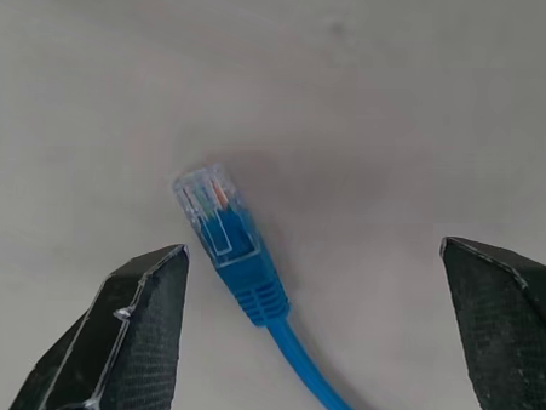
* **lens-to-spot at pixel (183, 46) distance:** 10.7 cm
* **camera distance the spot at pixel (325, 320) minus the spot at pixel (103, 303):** 4.8 cm
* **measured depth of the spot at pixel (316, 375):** 11.8 cm
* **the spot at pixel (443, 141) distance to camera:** 11.2 cm
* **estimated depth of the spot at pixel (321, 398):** 12.0 cm
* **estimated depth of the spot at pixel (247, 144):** 11.0 cm
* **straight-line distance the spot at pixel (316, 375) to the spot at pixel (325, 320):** 1.4 cm
